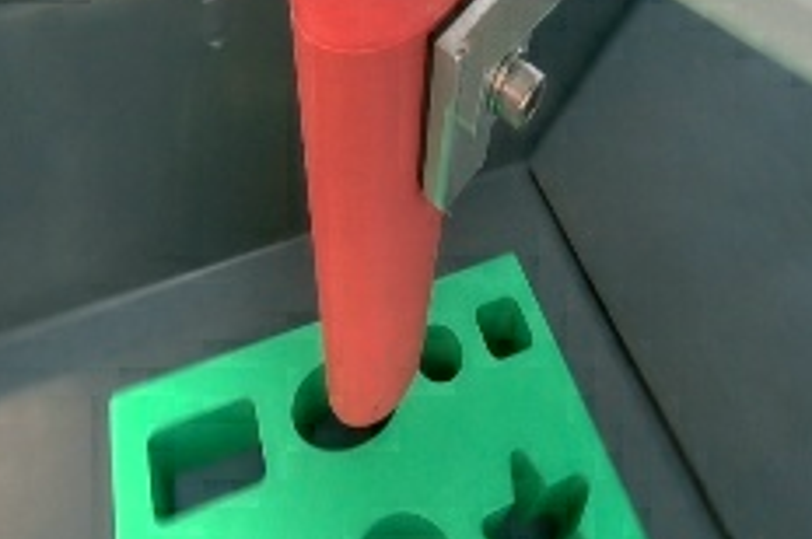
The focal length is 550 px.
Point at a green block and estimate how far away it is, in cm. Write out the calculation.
Location: (495, 446)
Opposite edges: (113, 465), (610, 465)
Size in pixels = 610 − 113 = 497 px
Physical size ≈ 23.9 cm
Depth = focal length × physical size / size in pixels = 550 × 23.9 / 497 = 26.4 cm
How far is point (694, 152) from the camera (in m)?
0.332
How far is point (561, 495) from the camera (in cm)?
27.4
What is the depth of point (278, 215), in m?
0.370
